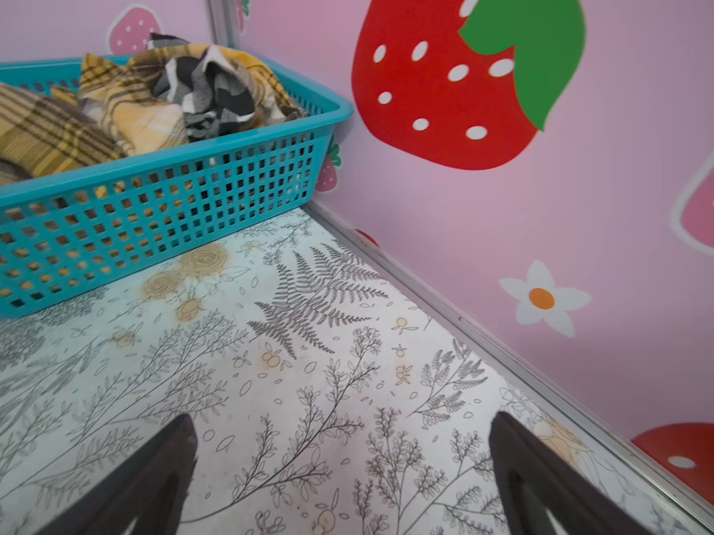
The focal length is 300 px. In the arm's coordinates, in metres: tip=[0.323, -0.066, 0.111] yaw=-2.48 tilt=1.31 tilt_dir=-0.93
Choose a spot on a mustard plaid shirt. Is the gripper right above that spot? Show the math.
Mustard plaid shirt: pixel (25, 125)
Going straight down, the gripper lands at: (330, 512)
Gap right in the picture ~ -0.221 m
Gap up in the picture ~ 0.181 m
Picture right, in the arm's axes = (cos(yaw), sin(yaw)) = (cos(-2.48), sin(-2.48)) = (-0.789, -0.614)
Picture up, in the arm's axes = (-sin(yaw), cos(yaw)) = (0.614, -0.789)
Move = gap right * picture right + gap up * picture up = -0.221 * (-0.789, -0.614) + 0.181 * (0.614, -0.789) = (0.286, -0.007) m
Target = tip + move = (0.323, -0.066) + (0.286, -0.007) = (0.609, -0.073) m
Distance to move = sqrt(0.286**2 + (-0.007)**2) = 0.286 m
Lined up (within 0.02 m)? 0.286 >= 0.02, so no
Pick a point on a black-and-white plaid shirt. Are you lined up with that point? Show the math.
Black-and-white plaid shirt: pixel (216, 92)
Going straight down, the gripper lands at: (330, 512)
Gap right in the picture ~ -0.100 m
Gap up in the picture ~ 0.228 m
Picture right, in the arm's axes = (cos(yaw), sin(yaw)) = (cos(-2.48), sin(-2.48)) = (-0.789, -0.614)
Picture up, in the arm's axes = (-sin(yaw), cos(yaw)) = (0.614, -0.789)
Move = gap right * picture right + gap up * picture up = -0.100 * (-0.789, -0.614) + 0.228 * (0.614, -0.789) = (0.219, -0.118) m
Target = tip + move = (0.323, -0.066) + (0.219, -0.118) = (0.542, -0.184) m
Distance to move = sqrt(0.219**2 + (-0.118)**2) = 0.249 m
Lined up (within 0.02 m)? 0.249 >= 0.02, so no
